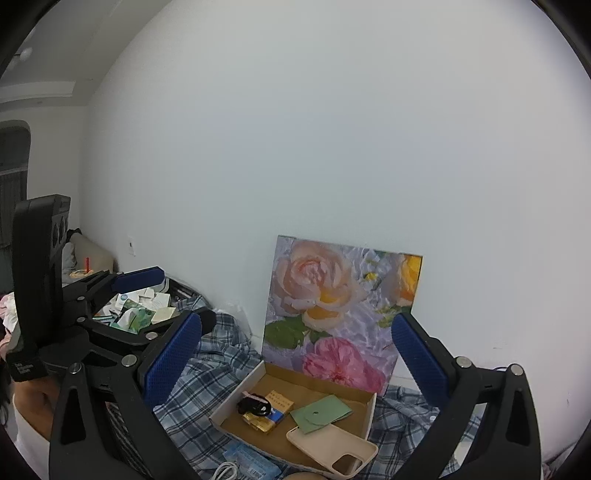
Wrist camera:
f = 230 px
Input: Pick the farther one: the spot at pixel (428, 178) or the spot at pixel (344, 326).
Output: The spot at pixel (344, 326)
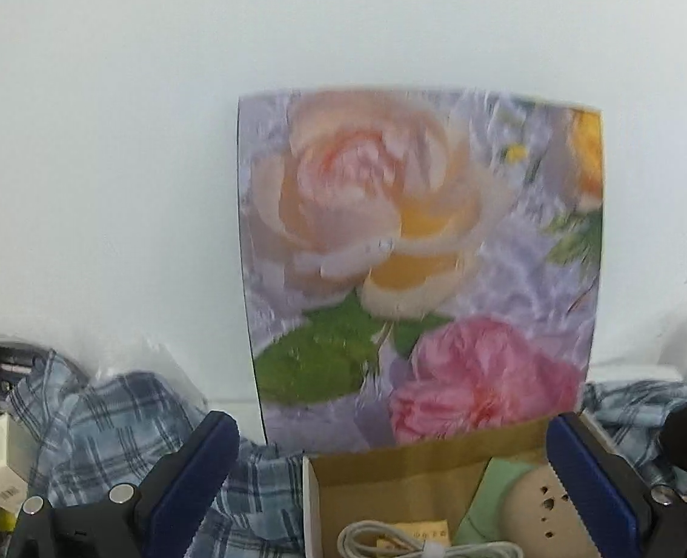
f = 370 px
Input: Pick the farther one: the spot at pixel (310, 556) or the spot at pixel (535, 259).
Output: The spot at pixel (535, 259)
